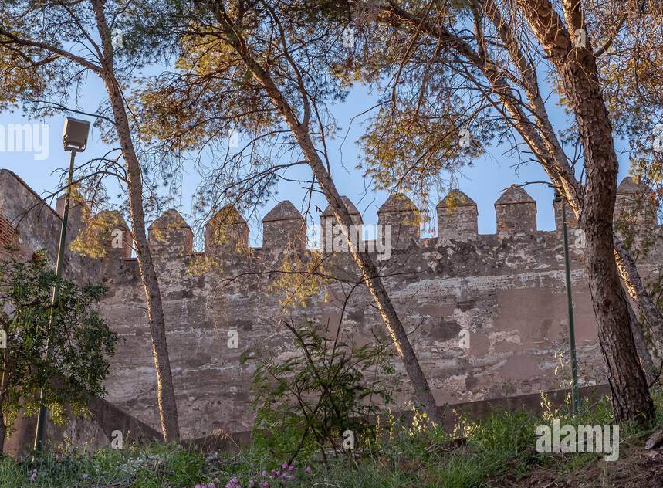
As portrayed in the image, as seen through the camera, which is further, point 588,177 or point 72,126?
point 72,126

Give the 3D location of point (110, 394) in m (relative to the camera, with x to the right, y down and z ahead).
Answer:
(-4.35, 2.98, 16.89)

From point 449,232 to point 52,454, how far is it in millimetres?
9769

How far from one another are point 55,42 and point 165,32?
7.93 feet

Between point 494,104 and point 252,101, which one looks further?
point 252,101

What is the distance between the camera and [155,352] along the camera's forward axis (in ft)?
37.4

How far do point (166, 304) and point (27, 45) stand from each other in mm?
6282

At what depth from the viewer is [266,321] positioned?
17.2m

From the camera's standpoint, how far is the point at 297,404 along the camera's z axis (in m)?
7.90

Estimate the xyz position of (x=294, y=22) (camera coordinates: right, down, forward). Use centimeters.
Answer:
(-52, -312, 1223)

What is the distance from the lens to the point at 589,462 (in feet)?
21.2

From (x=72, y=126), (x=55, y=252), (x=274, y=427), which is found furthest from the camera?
(x=55, y=252)

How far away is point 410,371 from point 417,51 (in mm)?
3885

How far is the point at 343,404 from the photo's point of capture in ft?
25.3

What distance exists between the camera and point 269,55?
485 inches

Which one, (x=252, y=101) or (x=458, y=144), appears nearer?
(x=458, y=144)

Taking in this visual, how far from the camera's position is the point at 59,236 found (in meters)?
15.4

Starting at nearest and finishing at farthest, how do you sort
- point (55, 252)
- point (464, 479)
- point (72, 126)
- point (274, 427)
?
point (464, 479) < point (274, 427) < point (72, 126) < point (55, 252)

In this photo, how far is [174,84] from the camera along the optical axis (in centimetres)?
1291

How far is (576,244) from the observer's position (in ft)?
51.2

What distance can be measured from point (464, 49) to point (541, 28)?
138 inches

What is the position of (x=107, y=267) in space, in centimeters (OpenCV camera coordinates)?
(-463, 49, 1786)

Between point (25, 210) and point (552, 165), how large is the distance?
866 centimetres
